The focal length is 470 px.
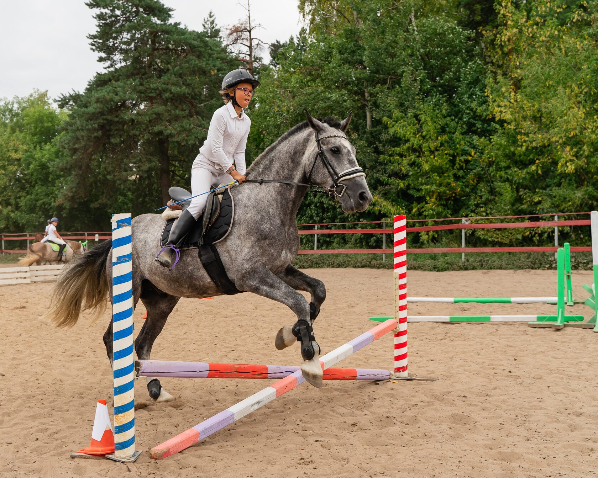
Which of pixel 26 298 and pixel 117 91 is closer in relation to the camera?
pixel 26 298

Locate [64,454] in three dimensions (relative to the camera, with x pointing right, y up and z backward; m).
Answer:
(-1.55, -1.43, -3.12)

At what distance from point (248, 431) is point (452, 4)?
24.6 m

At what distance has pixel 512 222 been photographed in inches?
586

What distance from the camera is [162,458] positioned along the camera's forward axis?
9.74 ft

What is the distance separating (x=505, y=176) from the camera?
15703mm

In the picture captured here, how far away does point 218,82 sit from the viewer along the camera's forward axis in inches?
952

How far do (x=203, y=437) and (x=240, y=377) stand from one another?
0.76 metres

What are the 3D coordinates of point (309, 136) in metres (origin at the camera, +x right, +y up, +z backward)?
(0.09, 0.85, -3.93)

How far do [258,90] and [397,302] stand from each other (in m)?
20.8

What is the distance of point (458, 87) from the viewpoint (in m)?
18.5

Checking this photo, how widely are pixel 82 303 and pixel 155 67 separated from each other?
20844mm

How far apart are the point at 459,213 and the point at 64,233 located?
21744 millimetres

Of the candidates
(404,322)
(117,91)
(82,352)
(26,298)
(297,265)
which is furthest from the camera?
(117,91)

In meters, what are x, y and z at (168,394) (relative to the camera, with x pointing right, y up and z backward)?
(-1.25, -1.50, -4.52)

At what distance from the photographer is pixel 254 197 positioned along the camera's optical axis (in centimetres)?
392

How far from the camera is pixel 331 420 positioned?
376cm

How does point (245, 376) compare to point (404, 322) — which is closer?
point (245, 376)

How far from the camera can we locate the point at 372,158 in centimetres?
1836

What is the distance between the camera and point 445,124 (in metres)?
17.2

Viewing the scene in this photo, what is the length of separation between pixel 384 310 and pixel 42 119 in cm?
3747

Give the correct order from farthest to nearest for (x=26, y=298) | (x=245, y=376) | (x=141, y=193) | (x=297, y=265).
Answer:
(x=141, y=193) → (x=297, y=265) → (x=26, y=298) → (x=245, y=376)

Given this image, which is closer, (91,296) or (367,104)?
(91,296)
